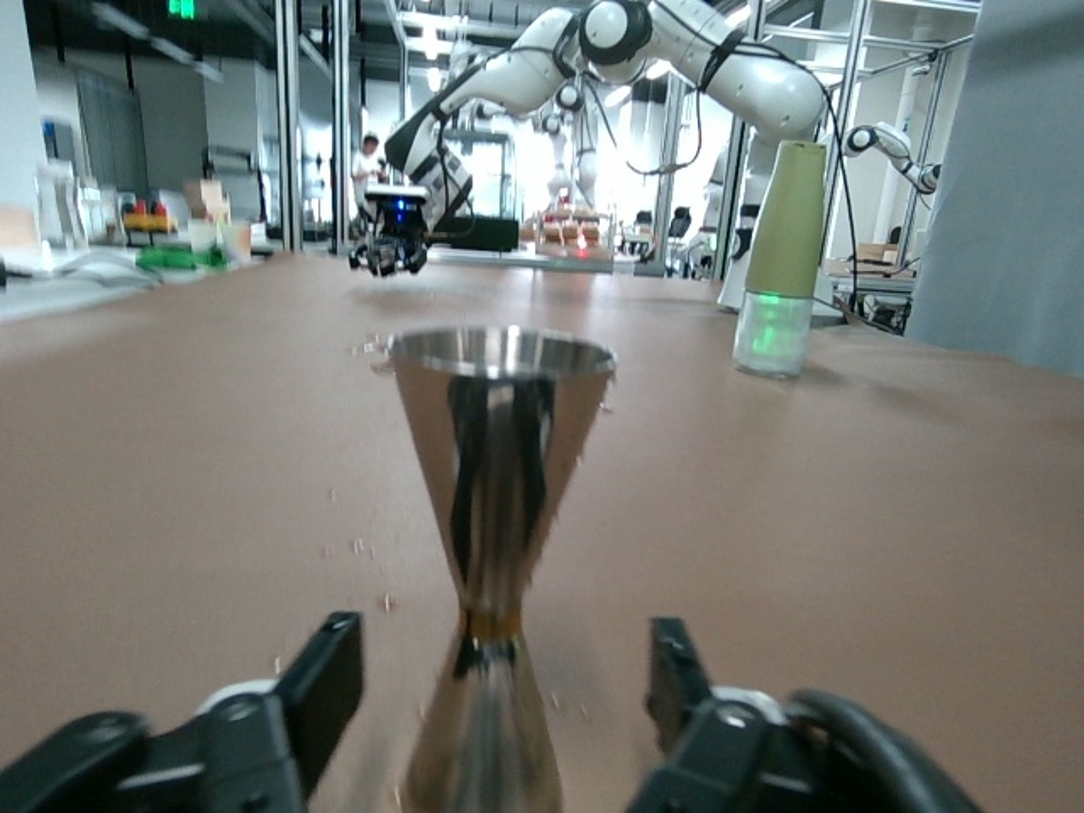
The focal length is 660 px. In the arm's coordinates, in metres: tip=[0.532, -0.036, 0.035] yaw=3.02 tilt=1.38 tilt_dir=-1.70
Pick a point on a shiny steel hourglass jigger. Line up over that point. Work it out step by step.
Shiny steel hourglass jigger: at (493, 561)
Going straight down, the gripper lands at: (505, 662)
Gap right in the image ≈ -0.002 m
Gap up in the image ≈ -0.021 m (as if seen from straight overhead; perspective puts the point's pixel above the landing spot)
Image right, in the arm's axes = (cos(yaw), sin(yaw)) = (cos(3.02), sin(3.02)) = (-0.993, 0.121)
Image up, in the arm's axes = (-sin(yaw), cos(yaw)) = (-0.121, -0.993)
Move = gap right * image right + gap up * image up = -0.002 * (-0.993, 0.121) + (-0.021) * (-0.121, -0.993) = (0.005, 0.021) m
Goal = tip + move = (0.532, -0.036) + (0.005, 0.021) = (0.537, -0.015) m
Distance to move = sqrt(0.005^2 + 0.021^2) = 0.022 m
Lined up already (within 0.02 m)? 0.022 >= 0.02, so no
